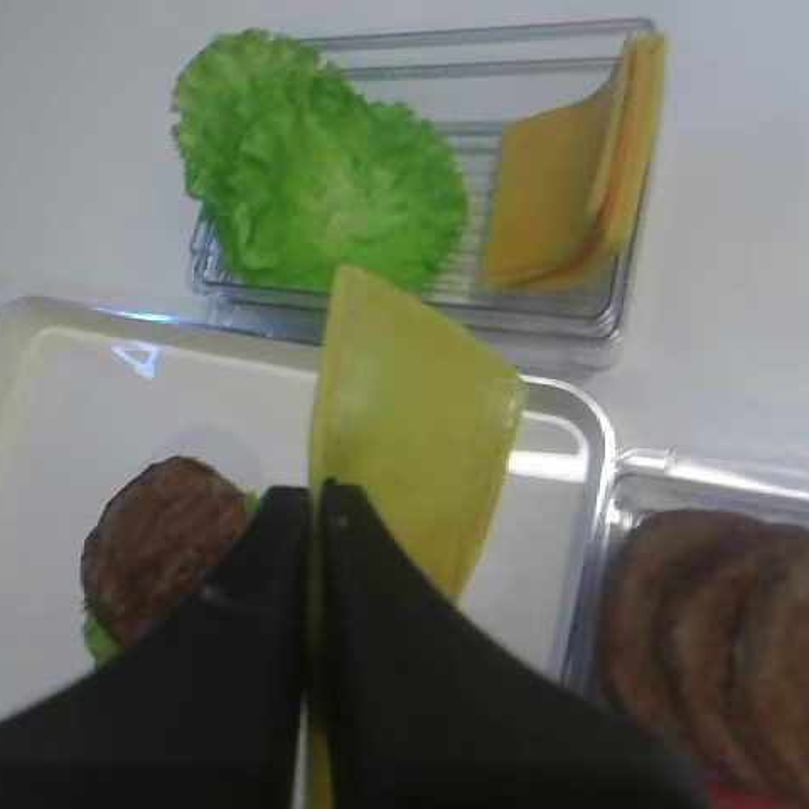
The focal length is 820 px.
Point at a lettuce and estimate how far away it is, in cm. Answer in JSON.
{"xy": [319, 177], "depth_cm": 40.9}
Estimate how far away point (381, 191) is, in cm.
40.5
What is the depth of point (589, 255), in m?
0.314
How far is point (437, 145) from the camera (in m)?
0.402
